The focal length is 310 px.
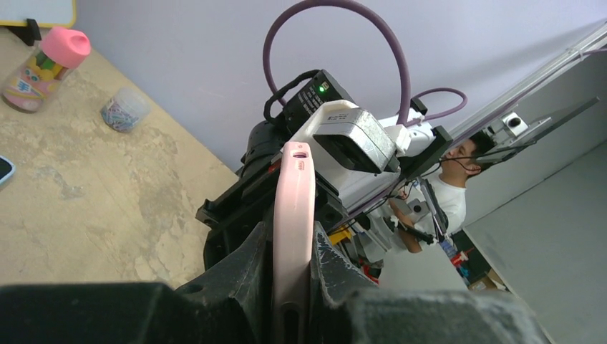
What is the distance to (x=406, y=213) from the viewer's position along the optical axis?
3.301 feet

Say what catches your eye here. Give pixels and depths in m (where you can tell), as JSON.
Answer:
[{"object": "pink-capped bottle", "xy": [43, 68], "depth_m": 0.377}, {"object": "small clear tub", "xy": [123, 109]}]

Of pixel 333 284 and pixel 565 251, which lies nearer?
pixel 333 284

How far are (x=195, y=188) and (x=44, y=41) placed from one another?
32.7 cm

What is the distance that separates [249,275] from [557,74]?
38.22 inches

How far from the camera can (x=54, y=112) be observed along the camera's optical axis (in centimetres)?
44.6

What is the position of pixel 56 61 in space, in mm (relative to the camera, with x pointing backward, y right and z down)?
(-374, -310, -140)

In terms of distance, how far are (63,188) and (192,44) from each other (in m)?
0.41

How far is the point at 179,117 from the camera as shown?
742 mm

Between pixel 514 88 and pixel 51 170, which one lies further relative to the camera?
pixel 514 88

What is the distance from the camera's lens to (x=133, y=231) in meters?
0.43

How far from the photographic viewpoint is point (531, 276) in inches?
102.65

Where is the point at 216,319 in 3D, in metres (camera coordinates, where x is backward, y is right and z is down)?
(-0.048, -0.014, 0.022)

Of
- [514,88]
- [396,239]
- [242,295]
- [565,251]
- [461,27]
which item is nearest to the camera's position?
[242,295]

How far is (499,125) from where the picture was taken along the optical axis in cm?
80.6

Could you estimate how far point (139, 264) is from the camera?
410 millimetres

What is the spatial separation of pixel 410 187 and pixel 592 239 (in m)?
2.61

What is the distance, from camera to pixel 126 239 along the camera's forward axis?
1.364 ft
